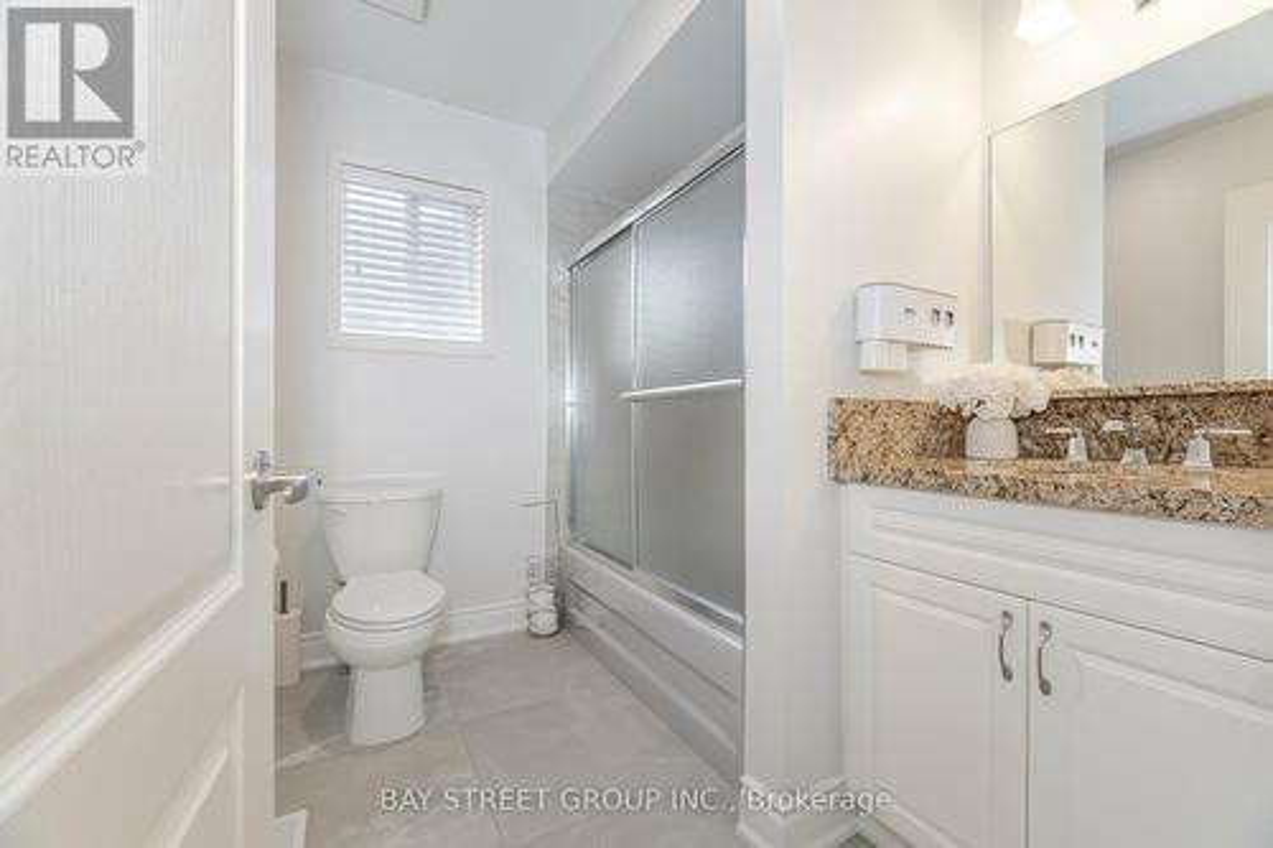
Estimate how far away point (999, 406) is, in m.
1.435
